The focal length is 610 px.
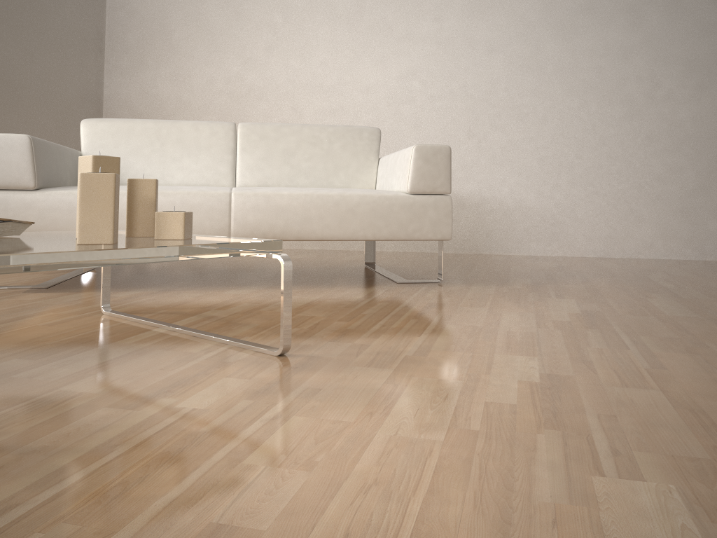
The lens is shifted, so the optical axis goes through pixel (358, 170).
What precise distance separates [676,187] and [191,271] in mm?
2992

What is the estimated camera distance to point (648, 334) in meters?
1.59

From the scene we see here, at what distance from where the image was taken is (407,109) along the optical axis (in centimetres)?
437

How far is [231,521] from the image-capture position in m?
0.64

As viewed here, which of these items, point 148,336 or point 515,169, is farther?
point 515,169

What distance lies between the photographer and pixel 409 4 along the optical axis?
14.4ft

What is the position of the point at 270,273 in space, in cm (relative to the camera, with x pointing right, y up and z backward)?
(-42, -49, -291)

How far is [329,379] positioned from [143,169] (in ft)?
6.59

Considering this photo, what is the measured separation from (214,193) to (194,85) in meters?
2.70

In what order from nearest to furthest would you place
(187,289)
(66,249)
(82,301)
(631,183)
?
(66,249)
(82,301)
(187,289)
(631,183)

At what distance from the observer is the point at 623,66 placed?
4.01 meters

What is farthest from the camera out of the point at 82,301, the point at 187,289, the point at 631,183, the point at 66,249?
the point at 631,183

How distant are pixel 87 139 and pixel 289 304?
6.41ft

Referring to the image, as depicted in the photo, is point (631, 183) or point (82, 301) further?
point (631, 183)

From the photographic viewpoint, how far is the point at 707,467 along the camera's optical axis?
779 mm

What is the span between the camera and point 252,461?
0.78 m

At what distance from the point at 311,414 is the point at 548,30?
371 cm

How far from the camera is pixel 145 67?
495 cm

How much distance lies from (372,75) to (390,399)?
11.7ft

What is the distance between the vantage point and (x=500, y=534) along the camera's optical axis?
0.62 meters

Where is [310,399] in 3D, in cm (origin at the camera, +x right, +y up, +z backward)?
(-8, -39, -104)

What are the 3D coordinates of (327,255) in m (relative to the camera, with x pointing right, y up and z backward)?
(-0.20, -0.55, -3.98)
